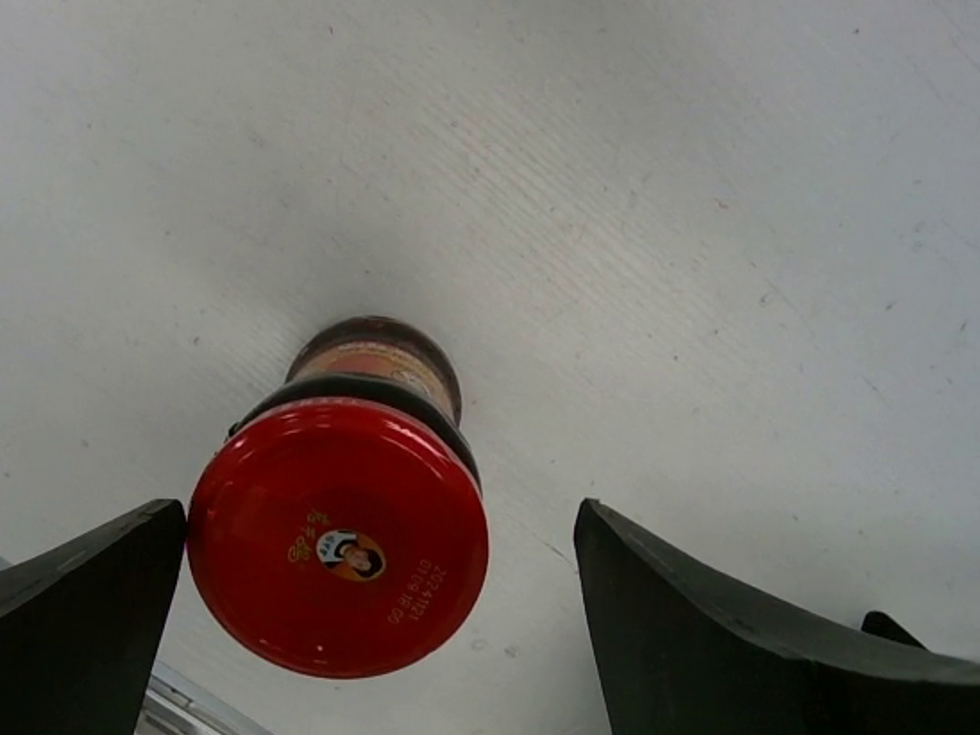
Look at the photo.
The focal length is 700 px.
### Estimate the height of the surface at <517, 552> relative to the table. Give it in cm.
0.0 centimetres.

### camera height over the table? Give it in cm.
26.9 centimetres.

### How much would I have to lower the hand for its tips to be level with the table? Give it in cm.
13.2 centimetres.

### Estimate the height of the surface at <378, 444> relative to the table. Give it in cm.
13.5 centimetres.

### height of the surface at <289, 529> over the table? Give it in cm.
13.5 centimetres.

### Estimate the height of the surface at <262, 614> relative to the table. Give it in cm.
13.5 centimetres.

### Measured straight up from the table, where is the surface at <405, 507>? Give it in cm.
13.5 centimetres.

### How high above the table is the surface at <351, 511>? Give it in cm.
13.5 centimetres.

